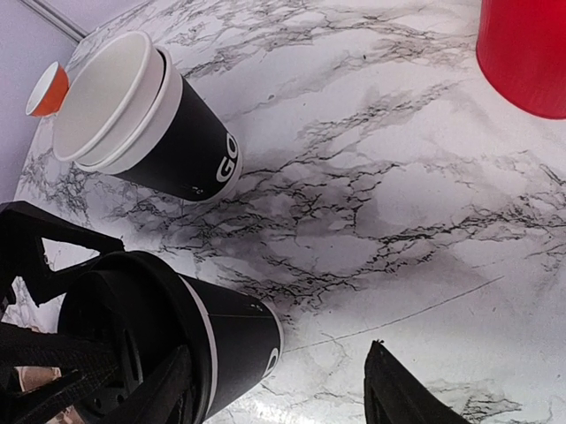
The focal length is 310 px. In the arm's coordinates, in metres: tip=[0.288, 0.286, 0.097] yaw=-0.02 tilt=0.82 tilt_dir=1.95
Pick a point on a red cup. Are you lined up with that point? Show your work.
Red cup: at (509, 70)
Where the gripper would land if lowered straight down: (337, 330)
Offset right in the image ≈ 0.140 m
Offset up in the image ≈ 0.152 m
Image right, in the arm's axes = (cos(yaw), sin(yaw)) = (cos(-0.02), sin(-0.02)) = (1.000, -0.020)
Image up, in the arm's axes = (-sin(yaw), cos(yaw)) = (0.020, 1.000)
Move = offset right × image right + offset up × image up = 0.140 × (1.000, -0.020) + 0.152 × (0.020, 1.000) = (0.143, 0.149) m
Goal = tip + move = (0.288, 0.286) + (0.143, 0.149) = (0.431, 0.435) m
Distance to move = √(0.143² + 0.149²) = 0.207 m
Lined up (within 0.02 m)? 0.207 ≥ 0.02, so no
